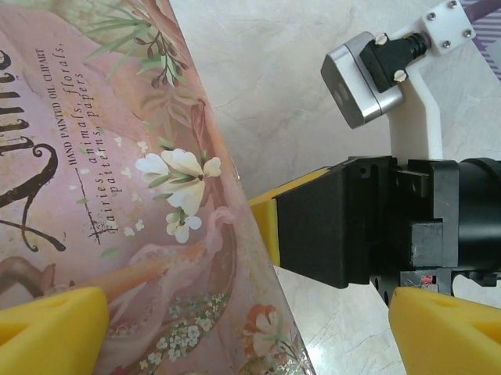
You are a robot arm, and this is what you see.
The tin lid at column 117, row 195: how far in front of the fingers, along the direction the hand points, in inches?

1.1 in.

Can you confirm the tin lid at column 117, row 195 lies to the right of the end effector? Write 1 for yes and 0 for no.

0

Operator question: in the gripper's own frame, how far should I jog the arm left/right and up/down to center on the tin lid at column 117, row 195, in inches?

Left 1.8 in / up 0.9 in.

